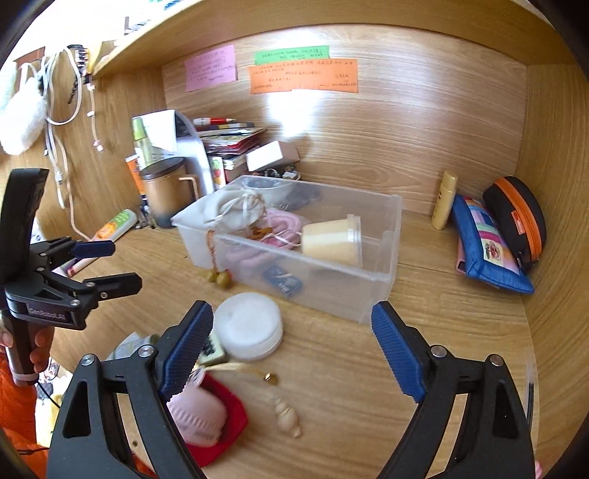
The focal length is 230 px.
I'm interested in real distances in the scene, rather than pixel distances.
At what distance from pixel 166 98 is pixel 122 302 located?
0.505 m

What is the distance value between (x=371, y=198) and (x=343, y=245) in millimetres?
103

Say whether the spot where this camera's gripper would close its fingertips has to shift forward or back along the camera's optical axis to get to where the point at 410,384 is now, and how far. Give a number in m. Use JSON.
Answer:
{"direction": "back", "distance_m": 0.067}

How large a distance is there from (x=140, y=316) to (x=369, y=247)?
326mm

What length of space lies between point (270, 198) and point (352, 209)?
143 mm

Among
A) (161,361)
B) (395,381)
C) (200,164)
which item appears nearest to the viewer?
(161,361)

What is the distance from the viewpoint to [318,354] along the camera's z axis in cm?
19.7

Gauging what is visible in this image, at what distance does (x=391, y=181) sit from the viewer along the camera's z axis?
379 mm

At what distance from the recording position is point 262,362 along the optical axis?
19.2 centimetres

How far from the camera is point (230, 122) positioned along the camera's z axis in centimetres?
39.4

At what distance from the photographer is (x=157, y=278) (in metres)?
0.285

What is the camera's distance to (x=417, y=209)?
38.6 cm

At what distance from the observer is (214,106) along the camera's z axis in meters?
0.419

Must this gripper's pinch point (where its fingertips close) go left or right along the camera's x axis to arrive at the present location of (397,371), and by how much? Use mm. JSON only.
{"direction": "right", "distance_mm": 42}

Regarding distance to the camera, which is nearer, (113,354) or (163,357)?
(163,357)

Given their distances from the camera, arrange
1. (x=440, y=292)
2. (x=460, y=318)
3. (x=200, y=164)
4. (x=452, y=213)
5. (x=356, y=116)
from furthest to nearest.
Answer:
(x=200, y=164), (x=356, y=116), (x=452, y=213), (x=440, y=292), (x=460, y=318)

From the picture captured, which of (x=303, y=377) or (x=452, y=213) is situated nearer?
(x=303, y=377)

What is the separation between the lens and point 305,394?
165mm

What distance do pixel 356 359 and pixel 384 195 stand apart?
0.681 ft

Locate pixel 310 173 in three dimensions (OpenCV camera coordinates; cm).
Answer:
(3.9, -14.2, 43.6)

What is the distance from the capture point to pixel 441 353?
0.217 ft

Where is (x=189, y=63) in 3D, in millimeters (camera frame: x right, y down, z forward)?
(-234, -419, 361)

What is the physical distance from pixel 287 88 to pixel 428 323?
43.1 cm

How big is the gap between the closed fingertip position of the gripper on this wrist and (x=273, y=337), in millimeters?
76

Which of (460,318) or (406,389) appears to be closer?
(406,389)

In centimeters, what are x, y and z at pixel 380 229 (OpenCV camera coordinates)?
(13.1, -2.3, 31.5)

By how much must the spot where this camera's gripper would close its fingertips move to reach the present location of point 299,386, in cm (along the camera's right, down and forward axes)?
(0.6, 8.7, 4.2)
